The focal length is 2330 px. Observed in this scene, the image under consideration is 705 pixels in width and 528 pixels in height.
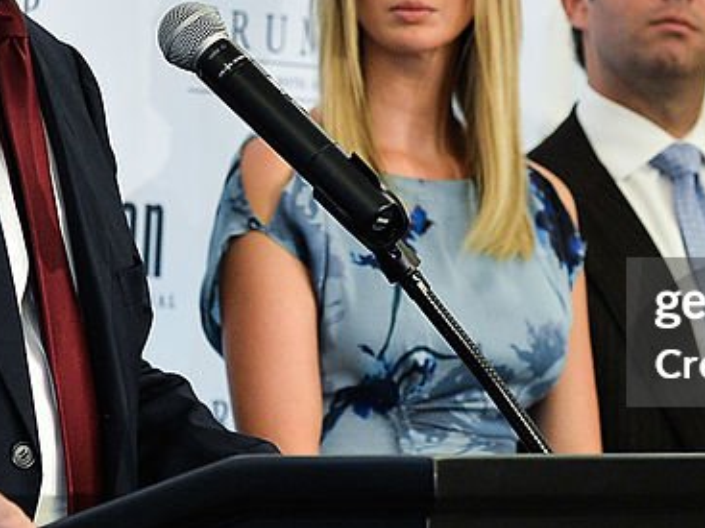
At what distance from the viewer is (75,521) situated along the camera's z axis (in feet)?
4.36

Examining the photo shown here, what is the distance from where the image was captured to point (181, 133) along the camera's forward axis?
3.97 meters

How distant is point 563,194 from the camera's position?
3.40 meters

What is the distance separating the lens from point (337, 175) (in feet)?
5.58

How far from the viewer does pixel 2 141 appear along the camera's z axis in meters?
1.96

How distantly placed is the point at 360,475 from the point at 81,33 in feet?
9.07

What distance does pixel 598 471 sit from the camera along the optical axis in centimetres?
127

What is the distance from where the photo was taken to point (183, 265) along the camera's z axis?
3970 mm

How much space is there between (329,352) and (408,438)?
5.9 inches

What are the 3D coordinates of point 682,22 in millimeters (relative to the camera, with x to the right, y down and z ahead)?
(520, -380, 3641)

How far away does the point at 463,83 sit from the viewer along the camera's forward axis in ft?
10.7

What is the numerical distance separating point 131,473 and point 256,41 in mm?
2198

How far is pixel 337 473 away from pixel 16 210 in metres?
0.78

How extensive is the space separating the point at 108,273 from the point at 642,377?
1.40 meters

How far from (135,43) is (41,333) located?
208 cm

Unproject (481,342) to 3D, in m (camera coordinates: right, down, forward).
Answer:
(0.17, 0.10, 3.06)

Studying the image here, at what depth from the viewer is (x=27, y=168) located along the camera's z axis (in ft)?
6.36

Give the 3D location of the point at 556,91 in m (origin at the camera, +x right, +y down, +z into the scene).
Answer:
(0.39, -0.33, 4.46)
